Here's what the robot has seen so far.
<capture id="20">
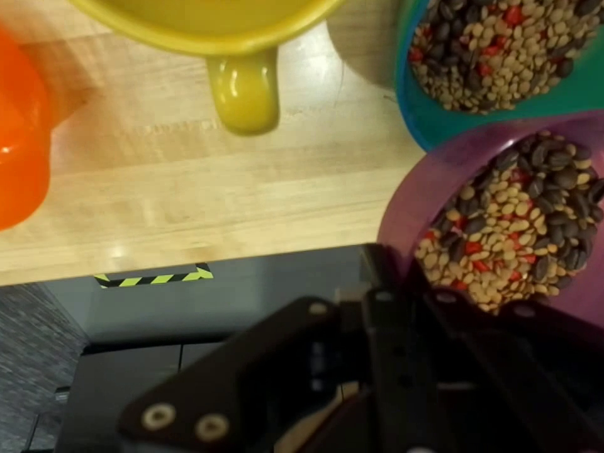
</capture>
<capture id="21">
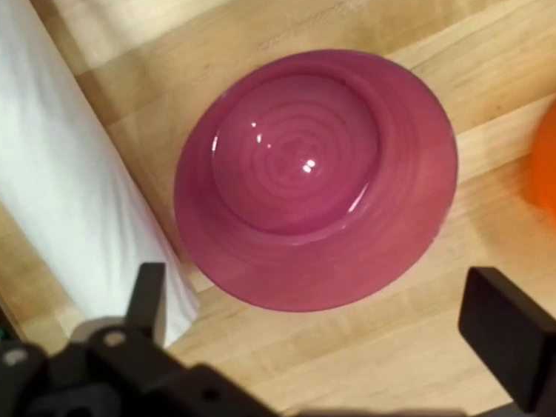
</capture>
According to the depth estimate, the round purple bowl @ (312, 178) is 27.2 centimeters from the camera.
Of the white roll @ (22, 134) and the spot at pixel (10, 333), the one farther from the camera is the spot at pixel (10, 333).
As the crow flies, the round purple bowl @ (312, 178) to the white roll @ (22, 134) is 13.6 centimeters.
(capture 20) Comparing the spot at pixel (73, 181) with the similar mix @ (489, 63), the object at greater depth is the spot at pixel (73, 181).
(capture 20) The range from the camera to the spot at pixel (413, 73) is 21.2 centimeters.
